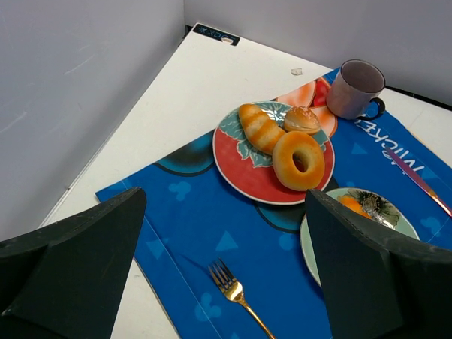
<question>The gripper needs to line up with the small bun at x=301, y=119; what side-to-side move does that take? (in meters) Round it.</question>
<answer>About 0.12 meters right.</answer>
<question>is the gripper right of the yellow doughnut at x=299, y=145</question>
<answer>No</answer>
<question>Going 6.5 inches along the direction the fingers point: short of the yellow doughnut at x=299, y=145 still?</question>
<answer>Yes</answer>
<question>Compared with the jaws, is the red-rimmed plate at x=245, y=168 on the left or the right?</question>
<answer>Right!</answer>
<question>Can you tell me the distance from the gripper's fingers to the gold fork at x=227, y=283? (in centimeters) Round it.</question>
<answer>31 centimeters.</answer>
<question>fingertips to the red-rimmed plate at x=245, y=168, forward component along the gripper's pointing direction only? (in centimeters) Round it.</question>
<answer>23 centimeters in the pointing direction.</answer>
